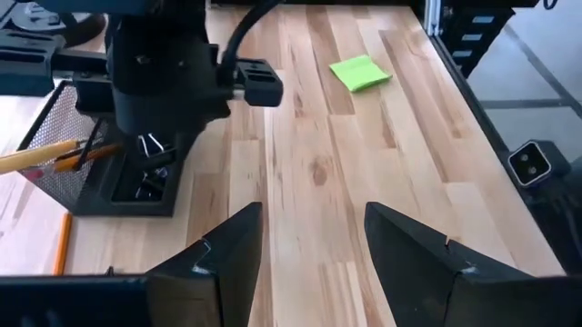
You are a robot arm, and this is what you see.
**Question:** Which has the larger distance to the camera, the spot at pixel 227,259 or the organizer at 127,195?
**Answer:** the organizer at 127,195

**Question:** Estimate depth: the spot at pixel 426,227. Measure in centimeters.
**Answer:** 8.4 centimetres

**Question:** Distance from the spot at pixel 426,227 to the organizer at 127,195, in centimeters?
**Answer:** 32.8 centimetres

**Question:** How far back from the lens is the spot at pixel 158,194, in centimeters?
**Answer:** 33.2 centimetres

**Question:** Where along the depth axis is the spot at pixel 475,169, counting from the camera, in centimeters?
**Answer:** 39.2 centimetres

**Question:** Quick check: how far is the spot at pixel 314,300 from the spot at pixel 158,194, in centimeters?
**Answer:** 20.4 centimetres

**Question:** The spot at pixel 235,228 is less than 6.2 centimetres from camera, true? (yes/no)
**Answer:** no

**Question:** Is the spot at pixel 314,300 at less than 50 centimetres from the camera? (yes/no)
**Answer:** yes

